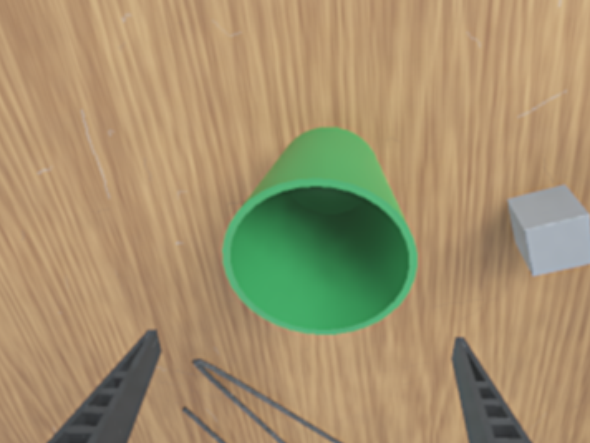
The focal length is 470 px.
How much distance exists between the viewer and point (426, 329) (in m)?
0.302

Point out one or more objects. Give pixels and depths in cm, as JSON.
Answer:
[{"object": "cup", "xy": [322, 239], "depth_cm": 24.3}, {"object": "block", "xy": [551, 229], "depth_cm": 21.7}]

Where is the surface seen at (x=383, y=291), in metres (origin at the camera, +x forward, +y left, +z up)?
(0.200, -0.038, -0.029)

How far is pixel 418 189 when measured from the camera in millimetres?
247

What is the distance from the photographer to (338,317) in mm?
206

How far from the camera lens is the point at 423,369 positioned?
32.2 cm

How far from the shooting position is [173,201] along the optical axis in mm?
269

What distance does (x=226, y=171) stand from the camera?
10.03 inches

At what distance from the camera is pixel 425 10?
197 mm

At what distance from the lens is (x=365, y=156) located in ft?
0.669
